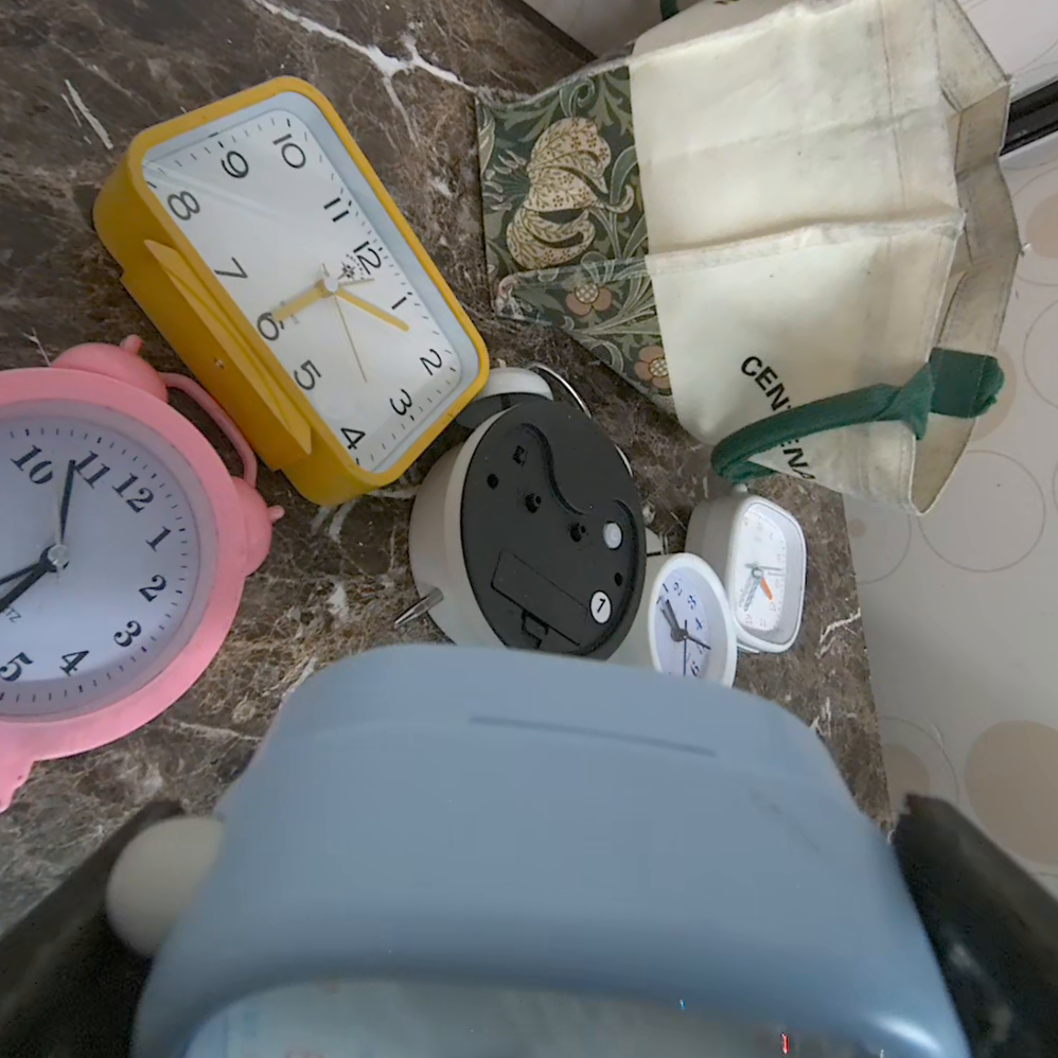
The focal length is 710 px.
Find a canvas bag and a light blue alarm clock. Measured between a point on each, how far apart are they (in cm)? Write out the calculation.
Canvas bag: pixel (751, 215), depth ≈ 35.8 cm
Light blue alarm clock: pixel (481, 931), depth ≈ 6.5 cm
Offset in the image plane ≈ 18.4 cm
Depth offset = 35.8 - 6.5 = 29.3 cm
Straight-line distance = √(offset in the image plane² + depth offset²) = √(18.4² + 29.3²) = 34.6 cm
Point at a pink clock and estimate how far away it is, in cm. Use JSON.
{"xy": [43, 533], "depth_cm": 21.3}
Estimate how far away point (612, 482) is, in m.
0.355
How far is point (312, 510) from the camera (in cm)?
30.1
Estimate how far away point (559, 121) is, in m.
0.402
